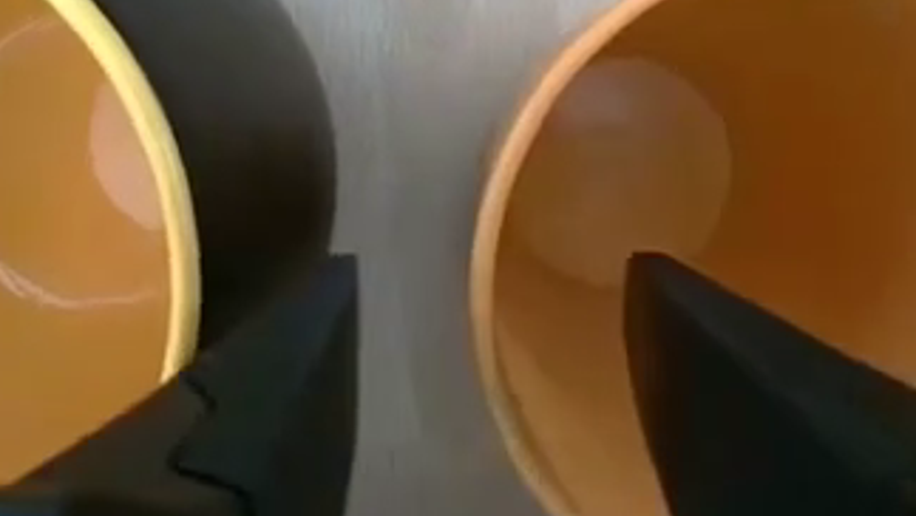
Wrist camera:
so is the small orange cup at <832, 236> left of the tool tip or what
Nope.
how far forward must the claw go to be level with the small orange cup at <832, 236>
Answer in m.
0.045 m.
